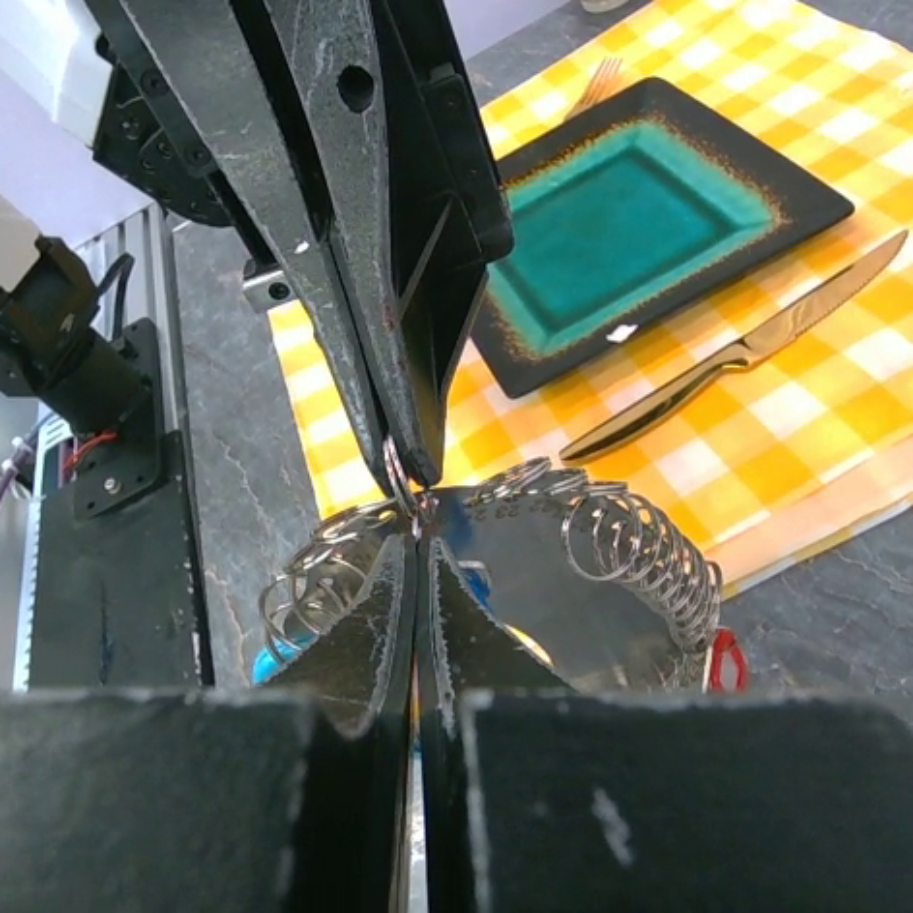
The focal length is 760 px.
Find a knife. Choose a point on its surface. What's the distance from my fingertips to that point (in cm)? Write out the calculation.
Where the fingertips would meet: pixel (420, 556), depth ≈ 14.9 cm
Knife: pixel (743, 353), depth ≈ 38.4 cm
Ahead = object depth - fingertip depth = 38.4 - 14.9 = 23.5 cm
Right of the fingertips ≈ 16.2 cm
Down from the fingertips ≈ -7.0 cm
Distance = √(ahead² + right² + down²) = √(23.5² + 16.2² + (-7.0)²) = 29.4 cm
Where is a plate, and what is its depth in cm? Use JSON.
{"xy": [647, 217], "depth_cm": 46.0}
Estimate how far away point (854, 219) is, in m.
0.407
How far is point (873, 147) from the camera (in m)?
0.431
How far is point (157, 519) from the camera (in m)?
0.488
